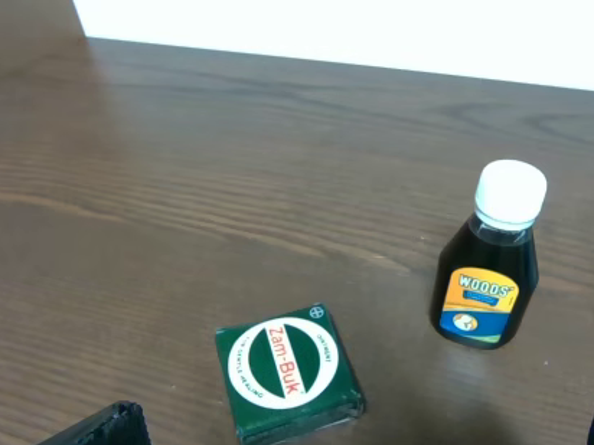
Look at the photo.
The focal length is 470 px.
<question>A scanner reads this picture one horizontal line at a time, beginning with the top line. Which of the dark bottle near (488, 261) or the white cap near (513, 182) does it reach first?
1: the dark bottle
2: the white cap</question>
<answer>2</answer>
<question>Which sideways error, left or right from the camera's view, does the dark bottle near (488, 261) have when the gripper is the reference?
1: left
2: right</question>
<answer>2</answer>
<question>To centre the white cap near (513, 182) in a zoomed-in view, which direction should the view window pan, right or left?
1: left
2: right</question>
<answer>2</answer>
<question>Which direction in the camera image, right or left, would you advise sending the gripper so it ends up farther from the white cap near (513, 182)?
1: right
2: left</question>
<answer>2</answer>
<question>Scanning this photo from bottom to top, which of the white cap near (513, 182) or the dark bottle near (488, 261) do you reach last?
1: the dark bottle
2: the white cap</question>
<answer>2</answer>
